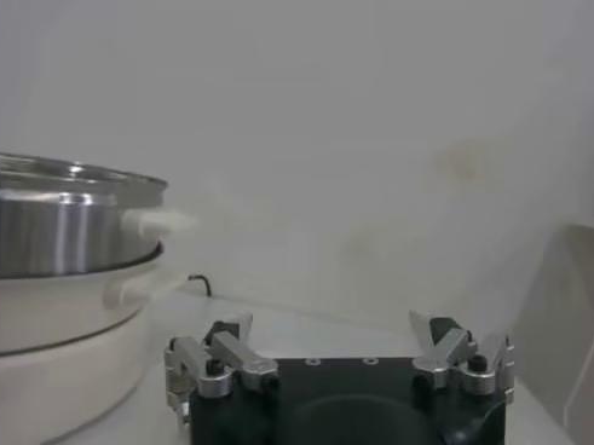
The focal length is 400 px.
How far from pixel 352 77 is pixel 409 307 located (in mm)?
430

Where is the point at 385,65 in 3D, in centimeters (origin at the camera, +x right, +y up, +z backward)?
(15.6, 27.6, -70.1)

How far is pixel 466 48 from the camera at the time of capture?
0.69 m

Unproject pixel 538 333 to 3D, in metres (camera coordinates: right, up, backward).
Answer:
(0.448, -0.205, -0.710)

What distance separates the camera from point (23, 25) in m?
0.77

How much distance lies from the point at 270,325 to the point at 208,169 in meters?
0.31

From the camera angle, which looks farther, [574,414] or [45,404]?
[574,414]

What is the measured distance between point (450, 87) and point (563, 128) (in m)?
0.21

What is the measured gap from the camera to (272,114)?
735 mm

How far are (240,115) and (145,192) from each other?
416 millimetres

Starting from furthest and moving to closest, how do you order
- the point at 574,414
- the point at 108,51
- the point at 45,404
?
the point at 108,51
the point at 574,414
the point at 45,404

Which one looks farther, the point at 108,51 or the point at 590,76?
the point at 108,51

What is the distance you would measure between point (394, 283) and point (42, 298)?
569 millimetres

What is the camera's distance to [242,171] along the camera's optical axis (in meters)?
0.75

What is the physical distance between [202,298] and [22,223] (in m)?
0.48

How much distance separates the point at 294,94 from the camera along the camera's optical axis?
72.7 cm

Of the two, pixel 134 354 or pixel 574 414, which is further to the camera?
pixel 574 414

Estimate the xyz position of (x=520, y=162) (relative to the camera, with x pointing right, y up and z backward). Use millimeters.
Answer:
(394, 106, -684)

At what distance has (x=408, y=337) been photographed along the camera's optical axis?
2.300 feet

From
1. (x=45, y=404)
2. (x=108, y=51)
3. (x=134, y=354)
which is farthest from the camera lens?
(x=108, y=51)

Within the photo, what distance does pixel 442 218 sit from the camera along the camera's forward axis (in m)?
0.71

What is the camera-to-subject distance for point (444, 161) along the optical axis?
69.9 centimetres

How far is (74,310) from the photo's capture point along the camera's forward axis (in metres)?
0.32
